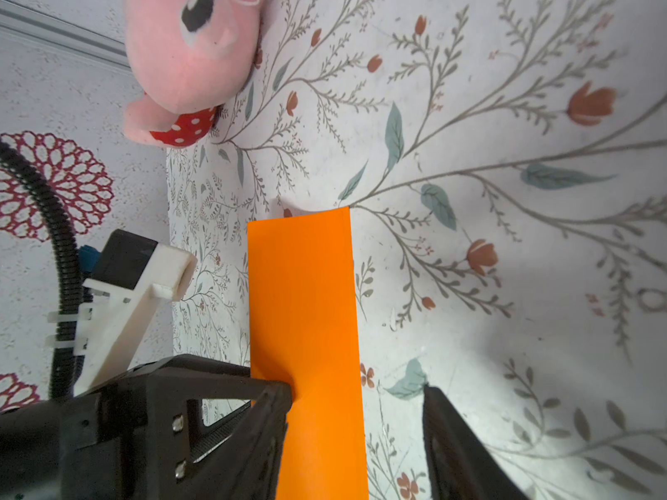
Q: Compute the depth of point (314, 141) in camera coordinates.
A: 18 centimeters
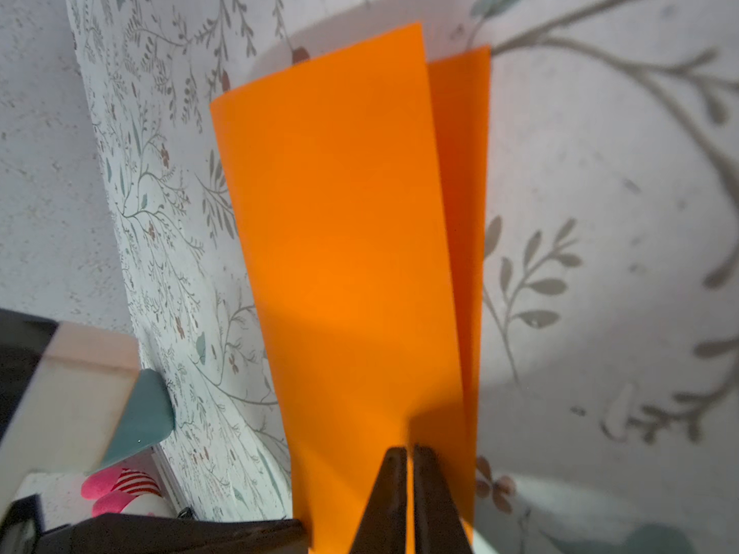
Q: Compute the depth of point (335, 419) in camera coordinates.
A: 13 centimeters
